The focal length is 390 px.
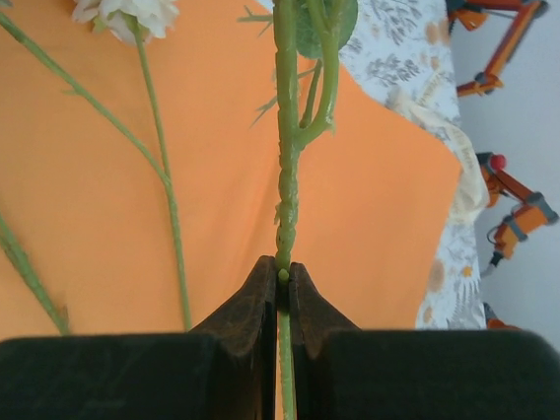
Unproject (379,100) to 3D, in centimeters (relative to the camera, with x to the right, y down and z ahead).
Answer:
(11.6, -12.8, 45.2)

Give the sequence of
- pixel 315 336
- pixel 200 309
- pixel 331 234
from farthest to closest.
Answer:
pixel 331 234, pixel 200 309, pixel 315 336

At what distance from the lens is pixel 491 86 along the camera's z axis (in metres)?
0.593

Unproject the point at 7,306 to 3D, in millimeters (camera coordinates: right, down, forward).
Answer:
(-169, 60, 236)

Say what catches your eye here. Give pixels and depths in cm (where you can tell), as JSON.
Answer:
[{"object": "green stem", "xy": [285, 178]}, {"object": "paper", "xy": [382, 219], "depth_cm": 45.7}, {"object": "ribbon", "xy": [465, 178], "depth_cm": 54.2}, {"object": "white bloom", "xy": [126, 1], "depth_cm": 24.0}]

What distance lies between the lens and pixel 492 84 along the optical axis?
591 millimetres

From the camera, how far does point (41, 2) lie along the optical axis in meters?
0.244

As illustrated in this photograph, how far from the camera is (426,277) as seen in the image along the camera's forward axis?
1.664 ft

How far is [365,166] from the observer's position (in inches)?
17.19

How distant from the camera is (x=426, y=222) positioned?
1.629 feet

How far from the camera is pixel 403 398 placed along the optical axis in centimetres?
3.0

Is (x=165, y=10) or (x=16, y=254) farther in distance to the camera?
(x=165, y=10)

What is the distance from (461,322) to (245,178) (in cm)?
43.9

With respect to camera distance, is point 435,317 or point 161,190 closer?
point 161,190

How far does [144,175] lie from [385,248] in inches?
11.60

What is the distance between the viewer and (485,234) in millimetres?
660

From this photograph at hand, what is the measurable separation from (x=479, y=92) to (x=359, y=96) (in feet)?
0.980

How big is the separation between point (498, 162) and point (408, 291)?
0.285 metres
